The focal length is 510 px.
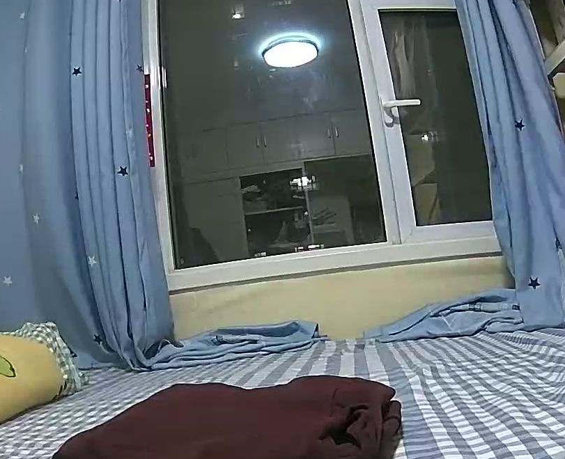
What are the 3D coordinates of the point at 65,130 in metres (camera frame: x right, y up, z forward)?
(-0.783, 0.390, 1.759)

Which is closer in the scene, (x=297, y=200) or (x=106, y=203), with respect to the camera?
(x=106, y=203)

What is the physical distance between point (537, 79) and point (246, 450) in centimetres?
152.8

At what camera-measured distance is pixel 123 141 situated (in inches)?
65.03

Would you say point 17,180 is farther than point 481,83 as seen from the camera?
Yes

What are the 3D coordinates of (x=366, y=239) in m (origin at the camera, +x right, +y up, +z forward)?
(0.298, -0.034, 1.831)

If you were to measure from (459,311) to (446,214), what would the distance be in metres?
0.430

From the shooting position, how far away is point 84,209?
5.372ft

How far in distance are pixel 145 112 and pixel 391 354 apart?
120.4cm

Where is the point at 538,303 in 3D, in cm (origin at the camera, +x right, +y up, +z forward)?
(70.5, -17.9, 130.1)

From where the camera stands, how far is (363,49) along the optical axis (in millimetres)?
1909

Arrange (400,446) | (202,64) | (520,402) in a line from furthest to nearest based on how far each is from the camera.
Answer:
(202,64) → (520,402) → (400,446)

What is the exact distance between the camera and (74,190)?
173.1 centimetres

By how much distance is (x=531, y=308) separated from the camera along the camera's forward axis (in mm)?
1295

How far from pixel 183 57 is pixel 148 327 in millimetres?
1118

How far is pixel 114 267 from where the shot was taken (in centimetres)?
158.1

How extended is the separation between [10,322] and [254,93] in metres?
1.265

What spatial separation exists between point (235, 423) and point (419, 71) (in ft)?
5.622

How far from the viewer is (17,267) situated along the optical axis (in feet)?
5.783

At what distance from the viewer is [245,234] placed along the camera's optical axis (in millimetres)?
1884

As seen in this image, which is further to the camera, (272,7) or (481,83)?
(272,7)

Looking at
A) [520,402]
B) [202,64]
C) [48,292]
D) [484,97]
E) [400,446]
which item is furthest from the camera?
[202,64]

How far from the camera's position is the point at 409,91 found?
1862 mm
